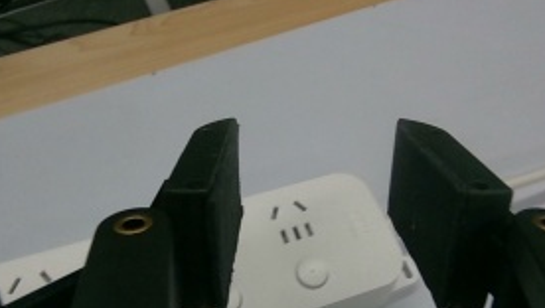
Input: the point at [279, 32] vs the power strip at [303, 263], which is further away
Output: The point at [279, 32]
Input: the point at [30, 107] vs the point at [320, 275], which is further away
Output: The point at [30, 107]
Input: the point at [198, 182] vs the point at [443, 10], which is further away
Output: The point at [443, 10]
Input: the point at [287, 87] vs the point at [44, 206], which is further away
Output: The point at [287, 87]
Input: Using depth, how far is the point at [287, 87] from the power strip at [303, 263] in inches?
Output: 6.4 inches
